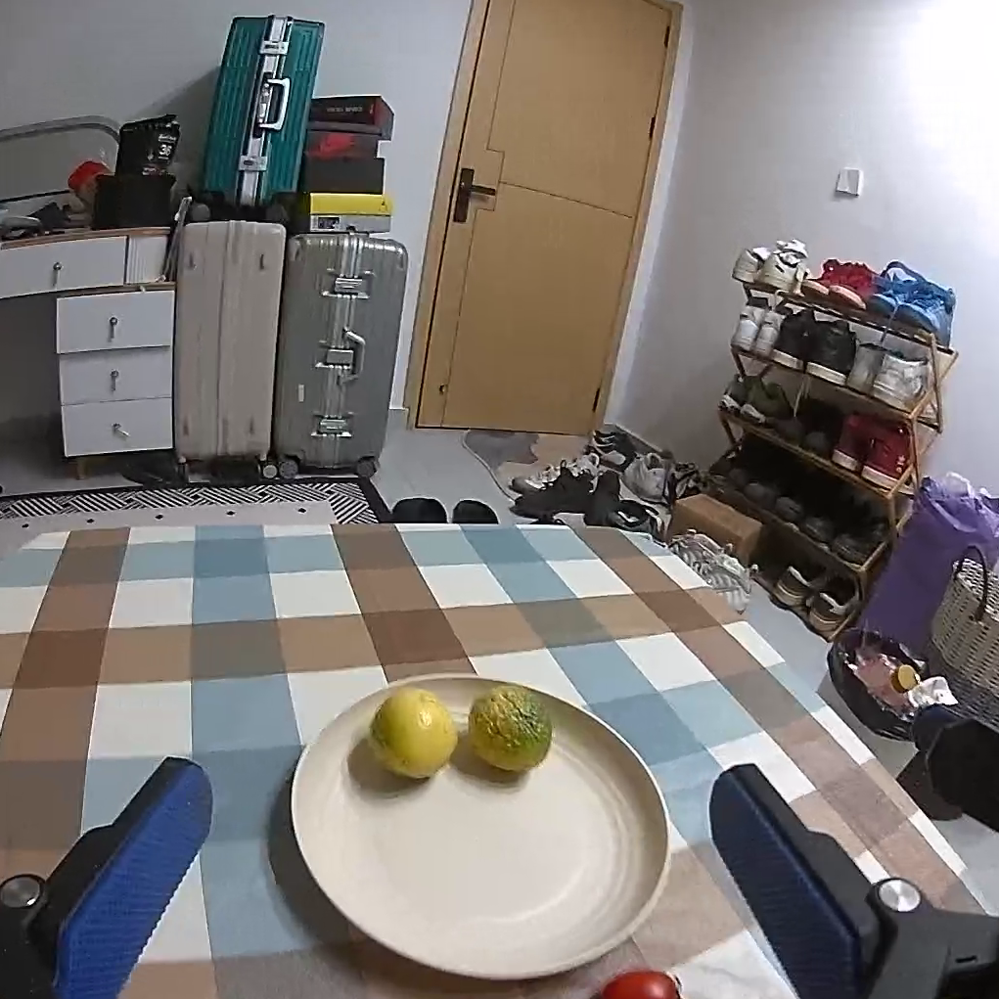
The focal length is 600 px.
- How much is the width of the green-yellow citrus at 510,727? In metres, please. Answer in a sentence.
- The width across the green-yellow citrus at 510,727 works out to 0.049 metres.
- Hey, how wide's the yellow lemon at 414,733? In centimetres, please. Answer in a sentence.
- The yellow lemon at 414,733 is roughly 4.8 centimetres across.
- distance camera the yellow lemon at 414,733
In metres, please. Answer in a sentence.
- The yellow lemon at 414,733 appears at a camera distance of 0.311 metres.
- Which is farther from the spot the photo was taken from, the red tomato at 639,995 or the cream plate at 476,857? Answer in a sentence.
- When the red tomato at 639,995 and the cream plate at 476,857 are compared by camera distance, the farther is the cream plate.
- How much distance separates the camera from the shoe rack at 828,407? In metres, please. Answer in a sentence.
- Relative to the camera, the shoe rack at 828,407 sits at a depth of 1.519 metres.
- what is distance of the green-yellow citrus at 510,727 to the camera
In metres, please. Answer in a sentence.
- The green-yellow citrus at 510,727 sits 0.327 metres from the camera.
